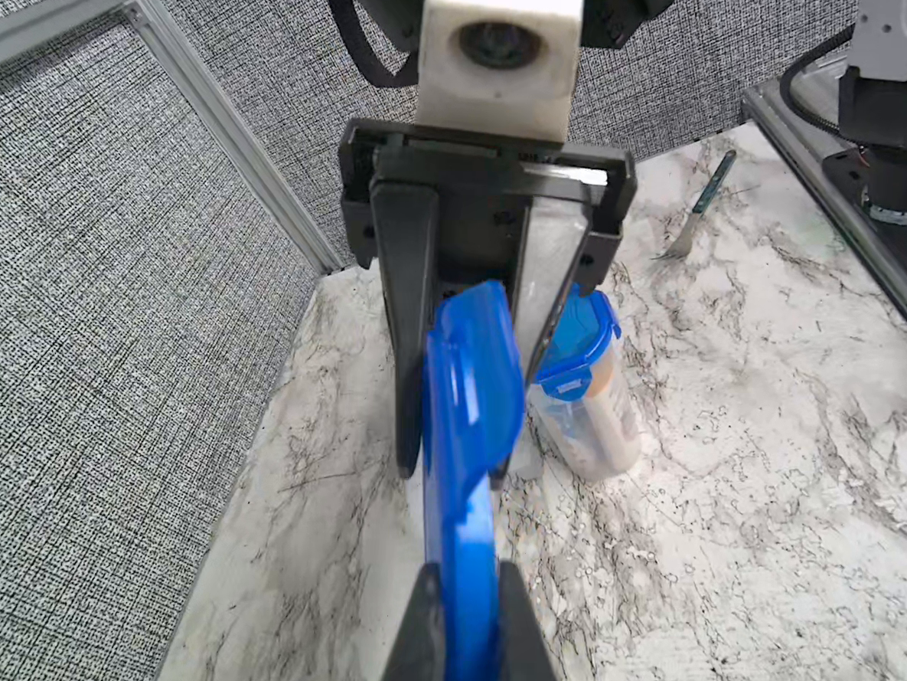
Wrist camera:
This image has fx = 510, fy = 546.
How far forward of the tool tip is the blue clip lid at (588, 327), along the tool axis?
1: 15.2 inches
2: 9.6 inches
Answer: 2
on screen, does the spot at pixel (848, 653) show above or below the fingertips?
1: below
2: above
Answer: 1
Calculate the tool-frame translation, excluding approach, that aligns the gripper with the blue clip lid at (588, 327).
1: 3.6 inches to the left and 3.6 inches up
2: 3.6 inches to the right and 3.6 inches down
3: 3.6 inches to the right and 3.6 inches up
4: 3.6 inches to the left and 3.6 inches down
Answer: 2
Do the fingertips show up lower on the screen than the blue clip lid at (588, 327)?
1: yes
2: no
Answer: 1
